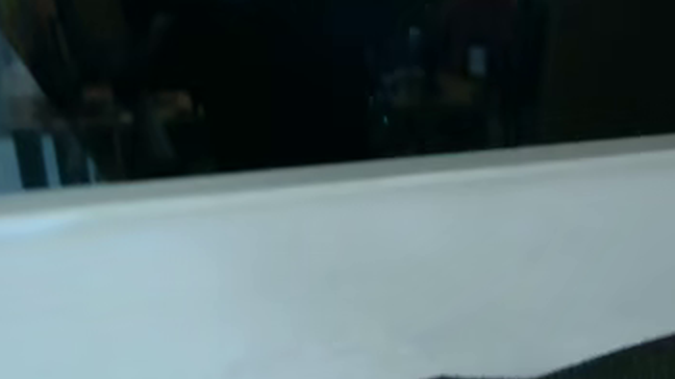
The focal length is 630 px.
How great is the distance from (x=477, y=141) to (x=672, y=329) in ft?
1.563

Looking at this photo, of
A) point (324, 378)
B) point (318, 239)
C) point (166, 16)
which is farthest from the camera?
point (324, 378)

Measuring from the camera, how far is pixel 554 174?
2.596 feet

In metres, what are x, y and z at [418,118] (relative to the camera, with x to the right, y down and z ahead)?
(0.101, -0.088, 0.769)

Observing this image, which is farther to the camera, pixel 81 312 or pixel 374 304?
pixel 374 304

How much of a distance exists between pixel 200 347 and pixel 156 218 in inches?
6.63

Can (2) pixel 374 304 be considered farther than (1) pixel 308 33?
Yes

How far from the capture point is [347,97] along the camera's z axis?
73.9 cm

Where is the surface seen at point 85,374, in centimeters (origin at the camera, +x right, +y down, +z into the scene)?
(-27.8, 20.6, 72.0)

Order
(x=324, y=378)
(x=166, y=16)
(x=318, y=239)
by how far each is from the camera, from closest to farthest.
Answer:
1. (x=166, y=16)
2. (x=318, y=239)
3. (x=324, y=378)

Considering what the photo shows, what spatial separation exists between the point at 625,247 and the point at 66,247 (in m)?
0.719

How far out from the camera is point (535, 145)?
2.705 feet

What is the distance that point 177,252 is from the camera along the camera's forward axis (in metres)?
0.700

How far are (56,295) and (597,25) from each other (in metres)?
0.720

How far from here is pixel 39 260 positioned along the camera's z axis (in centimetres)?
66.7

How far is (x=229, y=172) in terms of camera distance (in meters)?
0.732

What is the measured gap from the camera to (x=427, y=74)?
75.4cm

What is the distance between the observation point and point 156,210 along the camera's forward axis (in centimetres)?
68.0

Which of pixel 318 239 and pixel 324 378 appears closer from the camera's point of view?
pixel 318 239

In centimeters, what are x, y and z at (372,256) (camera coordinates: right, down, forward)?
(4.4, 8.2, 76.2)

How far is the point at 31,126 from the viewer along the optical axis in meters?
0.666

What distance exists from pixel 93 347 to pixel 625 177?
0.698m

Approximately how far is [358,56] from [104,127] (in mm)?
286
